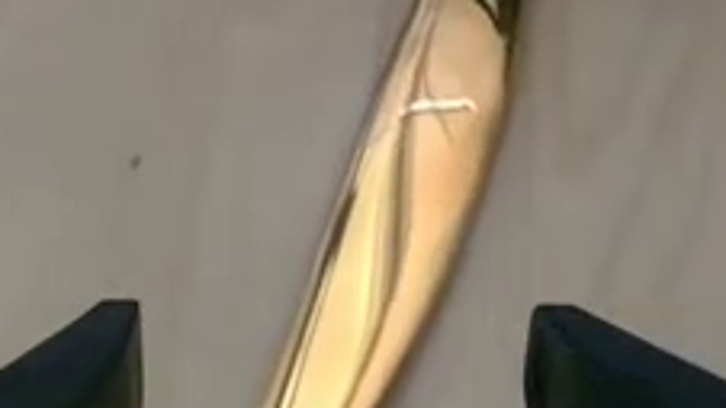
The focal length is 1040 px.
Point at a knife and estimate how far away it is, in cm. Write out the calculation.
Location: (441, 97)
Edges: (398, 44), (504, 82)
Size in pixels = √((504 − 398)² + (82 − 44)²) = 113 px
Real size ≈ 1.8 cm
Distance = focal length × real size / size in pixels = 1040 × 1.8 / 113 = 16.6 cm
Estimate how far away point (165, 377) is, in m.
0.150
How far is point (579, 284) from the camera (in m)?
0.139
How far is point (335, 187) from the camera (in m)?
0.157
